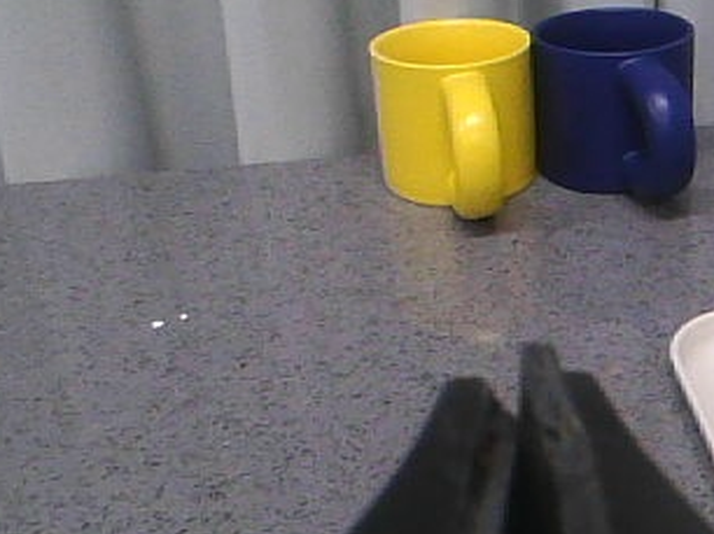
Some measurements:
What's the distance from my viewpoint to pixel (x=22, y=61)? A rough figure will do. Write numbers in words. six hundred seventy-seven millimetres
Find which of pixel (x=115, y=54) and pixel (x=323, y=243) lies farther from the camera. pixel (x=115, y=54)
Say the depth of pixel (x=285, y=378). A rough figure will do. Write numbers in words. four hundred eighty-four millimetres
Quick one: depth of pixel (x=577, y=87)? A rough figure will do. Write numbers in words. five hundred eighty-three millimetres
